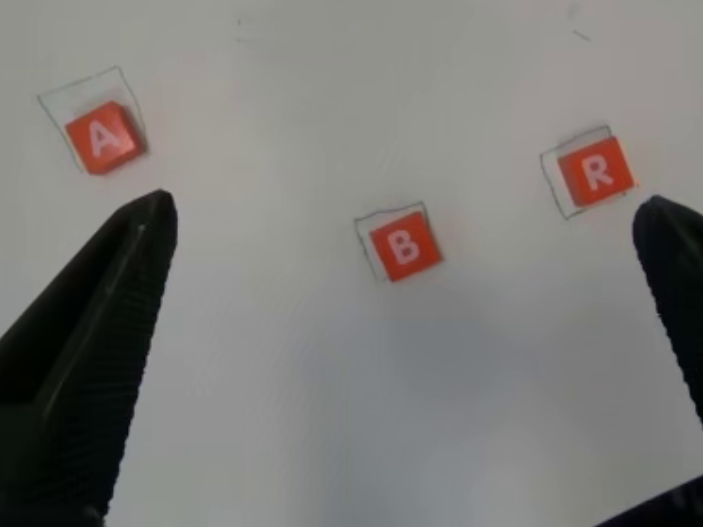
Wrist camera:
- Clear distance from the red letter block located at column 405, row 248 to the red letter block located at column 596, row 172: 8.0 cm
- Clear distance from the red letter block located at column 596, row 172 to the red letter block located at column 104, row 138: 22.8 cm
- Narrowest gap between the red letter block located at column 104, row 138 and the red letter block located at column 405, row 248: 13.1 cm
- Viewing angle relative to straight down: 4 degrees
